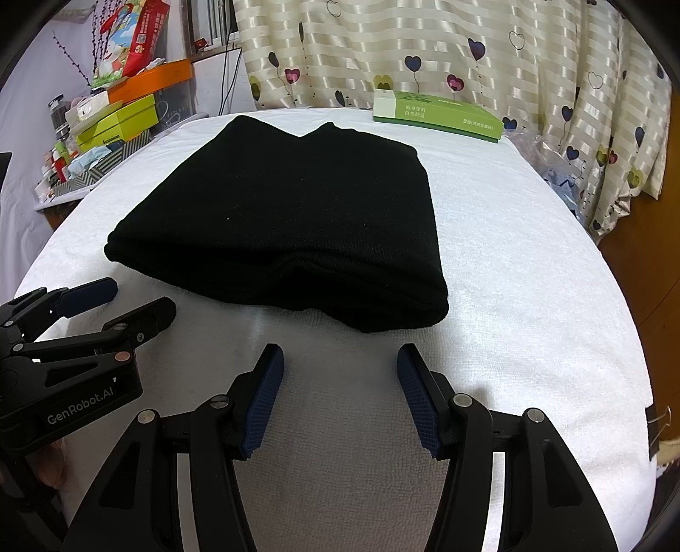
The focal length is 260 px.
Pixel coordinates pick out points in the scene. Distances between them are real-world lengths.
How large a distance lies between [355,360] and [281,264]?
0.186 ft

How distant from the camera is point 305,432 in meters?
0.099

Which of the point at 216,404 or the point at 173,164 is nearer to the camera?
the point at 216,404

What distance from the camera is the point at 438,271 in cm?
10.9

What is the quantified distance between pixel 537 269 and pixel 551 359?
78 mm

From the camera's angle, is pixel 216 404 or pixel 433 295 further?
pixel 433 295

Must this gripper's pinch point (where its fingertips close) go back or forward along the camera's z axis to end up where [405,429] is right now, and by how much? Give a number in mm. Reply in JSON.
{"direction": "back", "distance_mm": 31}

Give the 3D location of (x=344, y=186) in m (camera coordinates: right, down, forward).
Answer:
(0.004, -0.060, 0.151)

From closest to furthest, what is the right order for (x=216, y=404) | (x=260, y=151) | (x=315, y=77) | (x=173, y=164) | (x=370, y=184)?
(x=216, y=404) → (x=370, y=184) → (x=260, y=151) → (x=173, y=164) → (x=315, y=77)

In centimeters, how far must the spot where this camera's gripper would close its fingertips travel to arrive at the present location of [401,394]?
3.7

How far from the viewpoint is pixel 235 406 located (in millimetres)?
73

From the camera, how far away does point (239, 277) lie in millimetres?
119

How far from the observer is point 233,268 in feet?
0.382

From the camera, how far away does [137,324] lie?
102mm

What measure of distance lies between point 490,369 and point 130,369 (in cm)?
16.3

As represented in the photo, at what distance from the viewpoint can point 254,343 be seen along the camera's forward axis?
0.415ft

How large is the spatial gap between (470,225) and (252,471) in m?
0.219

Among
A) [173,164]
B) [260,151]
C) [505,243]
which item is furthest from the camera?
[173,164]

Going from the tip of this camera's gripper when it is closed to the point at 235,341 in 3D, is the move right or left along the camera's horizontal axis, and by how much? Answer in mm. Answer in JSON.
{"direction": "left", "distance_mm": 54}

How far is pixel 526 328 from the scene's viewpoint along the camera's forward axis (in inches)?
5.01

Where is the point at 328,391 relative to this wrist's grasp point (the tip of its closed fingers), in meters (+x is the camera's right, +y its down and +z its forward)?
(-0.005, 0.011, -0.018)

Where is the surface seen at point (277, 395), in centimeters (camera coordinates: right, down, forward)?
(-2.7, 5.0, 11.0)

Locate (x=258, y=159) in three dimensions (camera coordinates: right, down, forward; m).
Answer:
(-0.064, -0.102, 0.188)

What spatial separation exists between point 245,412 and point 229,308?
81 millimetres

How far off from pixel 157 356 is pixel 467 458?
0.495 ft

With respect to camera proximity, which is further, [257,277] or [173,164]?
[173,164]

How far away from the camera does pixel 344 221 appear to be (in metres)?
0.120
